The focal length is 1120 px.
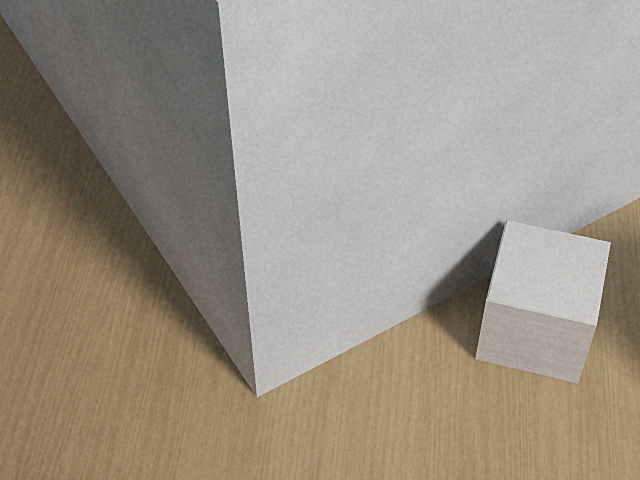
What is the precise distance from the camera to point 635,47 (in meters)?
0.467

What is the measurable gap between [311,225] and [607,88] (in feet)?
0.486

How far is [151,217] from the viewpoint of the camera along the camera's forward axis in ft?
1.746

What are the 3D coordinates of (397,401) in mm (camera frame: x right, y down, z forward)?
(34, 72, 494)

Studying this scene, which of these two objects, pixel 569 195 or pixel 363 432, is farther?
pixel 569 195

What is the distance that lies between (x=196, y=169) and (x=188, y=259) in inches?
3.35

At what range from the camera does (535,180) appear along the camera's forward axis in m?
0.498

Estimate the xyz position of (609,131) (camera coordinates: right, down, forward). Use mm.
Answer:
(131, -49, 504)

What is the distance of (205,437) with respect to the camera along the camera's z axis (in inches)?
19.03

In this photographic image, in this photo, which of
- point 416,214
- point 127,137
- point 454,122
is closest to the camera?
point 454,122

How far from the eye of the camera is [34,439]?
1.586 ft

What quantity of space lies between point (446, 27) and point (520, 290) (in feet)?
0.438

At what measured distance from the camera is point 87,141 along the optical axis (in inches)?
23.36

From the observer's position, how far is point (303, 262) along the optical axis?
0.443 meters

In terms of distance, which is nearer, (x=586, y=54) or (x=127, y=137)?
(x=586, y=54)

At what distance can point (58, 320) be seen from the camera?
0.523m

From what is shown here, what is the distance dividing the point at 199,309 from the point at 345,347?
2.83 inches

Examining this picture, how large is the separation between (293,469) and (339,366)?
0.181ft

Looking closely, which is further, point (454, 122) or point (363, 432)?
point (363, 432)

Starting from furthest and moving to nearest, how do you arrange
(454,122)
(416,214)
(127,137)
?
(127,137) > (416,214) > (454,122)

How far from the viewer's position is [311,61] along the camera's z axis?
365 millimetres

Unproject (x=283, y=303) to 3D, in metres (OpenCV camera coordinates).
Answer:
(-0.015, 0.026, 0.455)

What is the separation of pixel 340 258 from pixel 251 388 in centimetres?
8.3
